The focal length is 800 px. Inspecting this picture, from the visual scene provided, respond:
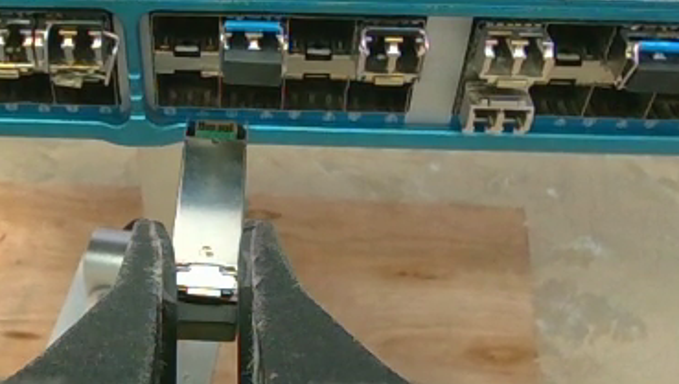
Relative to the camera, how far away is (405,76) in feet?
0.554

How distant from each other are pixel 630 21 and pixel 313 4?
0.064 metres

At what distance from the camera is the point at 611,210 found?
528 mm

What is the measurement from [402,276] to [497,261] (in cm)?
5.7

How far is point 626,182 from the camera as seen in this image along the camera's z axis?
0.542 metres

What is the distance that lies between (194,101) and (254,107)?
14 mm

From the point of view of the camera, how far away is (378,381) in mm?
87

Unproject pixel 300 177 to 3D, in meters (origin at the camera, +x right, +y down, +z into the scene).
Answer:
(-0.028, -0.011, 0.554)

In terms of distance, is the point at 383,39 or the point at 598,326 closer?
the point at 383,39

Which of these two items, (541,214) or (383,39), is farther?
(541,214)

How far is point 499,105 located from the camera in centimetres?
17.6

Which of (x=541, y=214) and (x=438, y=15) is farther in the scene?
(x=541, y=214)

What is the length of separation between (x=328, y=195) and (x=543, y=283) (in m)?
0.145

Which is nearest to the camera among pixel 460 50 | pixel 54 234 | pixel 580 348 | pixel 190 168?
pixel 190 168

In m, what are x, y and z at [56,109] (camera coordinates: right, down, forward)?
(-0.065, -0.019, 0.176)

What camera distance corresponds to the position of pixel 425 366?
439mm

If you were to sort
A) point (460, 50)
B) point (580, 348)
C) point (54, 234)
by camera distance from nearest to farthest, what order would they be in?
point (460, 50)
point (580, 348)
point (54, 234)

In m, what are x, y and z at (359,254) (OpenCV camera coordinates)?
(0.010, 0.037, 0.492)

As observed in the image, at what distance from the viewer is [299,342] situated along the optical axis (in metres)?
0.097

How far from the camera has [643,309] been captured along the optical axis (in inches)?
18.74

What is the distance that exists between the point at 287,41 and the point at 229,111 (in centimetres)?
2.2

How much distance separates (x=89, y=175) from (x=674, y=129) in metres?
0.449

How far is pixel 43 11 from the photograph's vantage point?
0.521 ft
